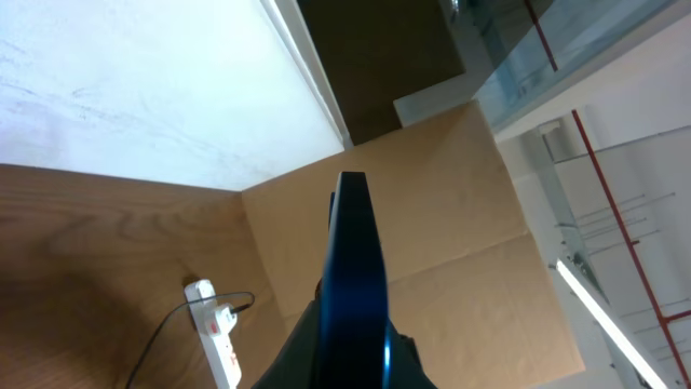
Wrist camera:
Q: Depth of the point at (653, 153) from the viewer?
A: 295.1 centimeters.
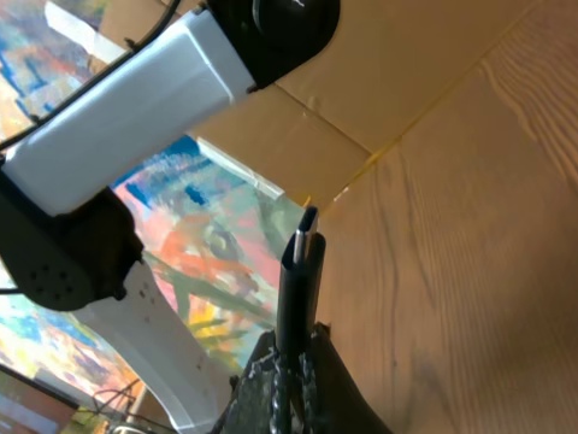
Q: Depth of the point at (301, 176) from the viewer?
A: 88.4 centimeters.
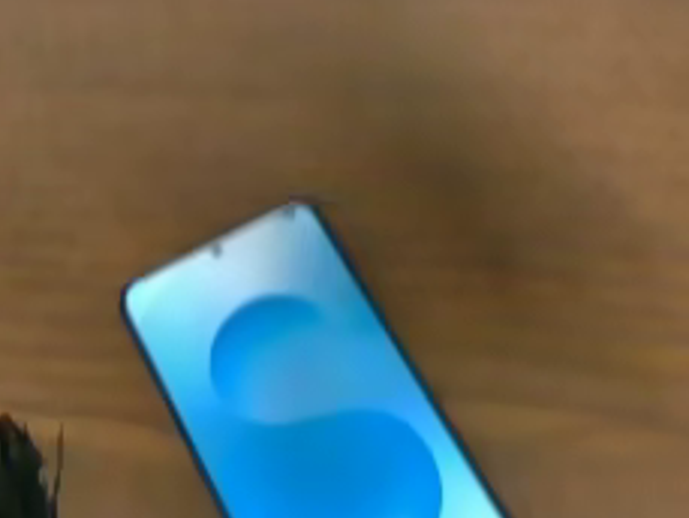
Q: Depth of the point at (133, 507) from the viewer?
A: 33.0 centimeters.
